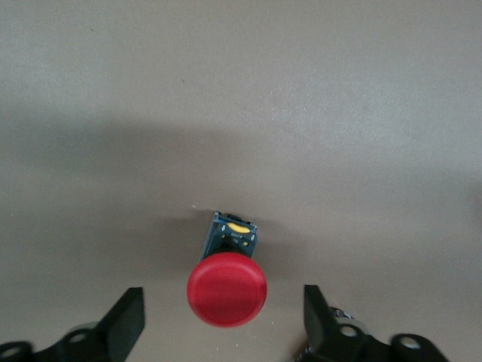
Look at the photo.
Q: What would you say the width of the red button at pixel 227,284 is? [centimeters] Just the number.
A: 3.7
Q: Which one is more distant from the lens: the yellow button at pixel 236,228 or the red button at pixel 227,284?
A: yellow button
